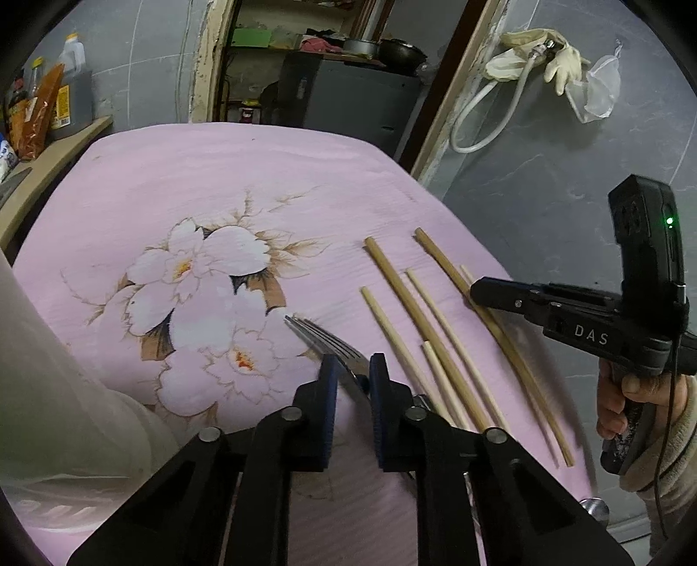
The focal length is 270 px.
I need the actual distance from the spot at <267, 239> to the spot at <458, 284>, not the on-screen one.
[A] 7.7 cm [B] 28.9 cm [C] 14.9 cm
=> [C]
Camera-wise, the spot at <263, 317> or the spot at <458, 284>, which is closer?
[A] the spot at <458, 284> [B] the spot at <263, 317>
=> [B]
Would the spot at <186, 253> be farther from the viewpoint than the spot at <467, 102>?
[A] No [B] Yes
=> [A]
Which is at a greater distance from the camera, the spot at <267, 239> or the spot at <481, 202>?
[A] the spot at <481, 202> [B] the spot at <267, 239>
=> [A]
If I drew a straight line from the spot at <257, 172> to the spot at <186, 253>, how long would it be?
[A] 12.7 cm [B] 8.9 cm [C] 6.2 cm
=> [A]
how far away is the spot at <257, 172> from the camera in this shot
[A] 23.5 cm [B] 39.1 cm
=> [A]
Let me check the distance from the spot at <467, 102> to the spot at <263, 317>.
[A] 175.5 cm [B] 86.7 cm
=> [B]
